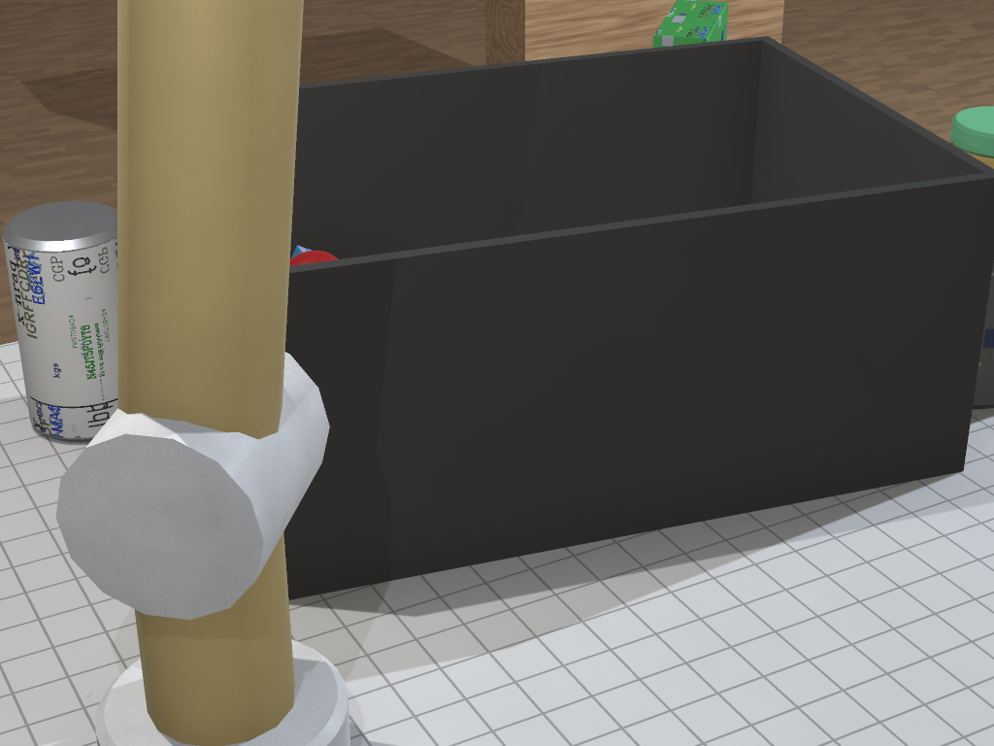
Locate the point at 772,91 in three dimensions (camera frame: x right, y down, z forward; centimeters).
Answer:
(17.1, -17.4, 104.4)

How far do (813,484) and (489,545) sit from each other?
0.179 metres

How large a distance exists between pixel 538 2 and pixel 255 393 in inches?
80.56

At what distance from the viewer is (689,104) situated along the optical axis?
1.050 meters

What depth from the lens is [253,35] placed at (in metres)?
0.532

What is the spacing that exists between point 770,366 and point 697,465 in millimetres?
62

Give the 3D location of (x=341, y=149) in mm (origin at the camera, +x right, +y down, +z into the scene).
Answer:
(-91, -131, 988)

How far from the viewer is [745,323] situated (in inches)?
32.44

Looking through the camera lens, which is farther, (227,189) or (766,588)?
(766,588)

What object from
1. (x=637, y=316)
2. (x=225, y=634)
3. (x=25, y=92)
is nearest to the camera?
(x=225, y=634)

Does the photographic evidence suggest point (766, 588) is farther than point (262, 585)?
Yes

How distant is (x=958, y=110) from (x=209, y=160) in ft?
9.845

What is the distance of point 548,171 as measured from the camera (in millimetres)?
1039

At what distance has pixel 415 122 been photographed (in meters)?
0.996

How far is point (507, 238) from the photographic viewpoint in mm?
767

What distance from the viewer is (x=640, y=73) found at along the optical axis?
1029 mm

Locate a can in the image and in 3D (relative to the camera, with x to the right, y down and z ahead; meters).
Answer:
[66,314], at (-0.231, -0.032, 0.905)

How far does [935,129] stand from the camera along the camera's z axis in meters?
3.235
